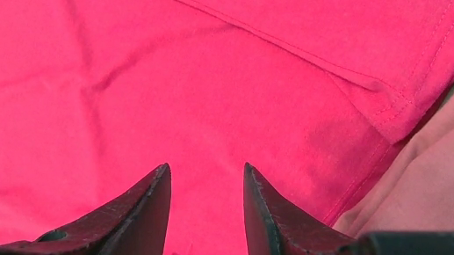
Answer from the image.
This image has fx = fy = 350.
How far in front of the end effector tip, along its axis, is the cloth @ (104,50)?

approx. 13.6cm

quick check: the cloth @ (104,50) left or right of the tool tip

left

